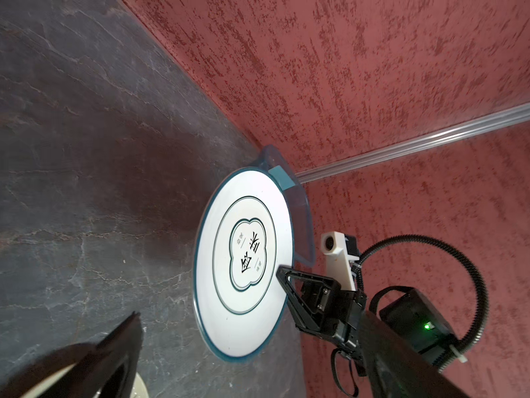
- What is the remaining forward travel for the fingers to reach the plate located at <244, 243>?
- Approx. 13.2 centimeters.
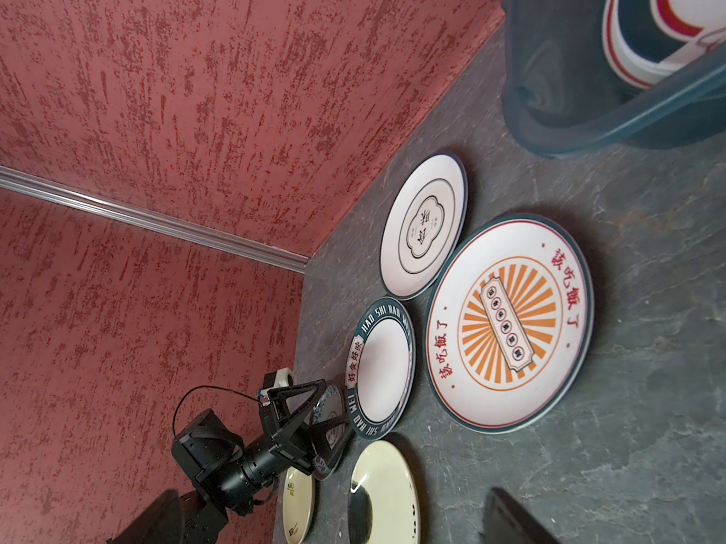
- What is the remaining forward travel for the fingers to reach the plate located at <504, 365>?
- Approx. 19.3 centimeters.
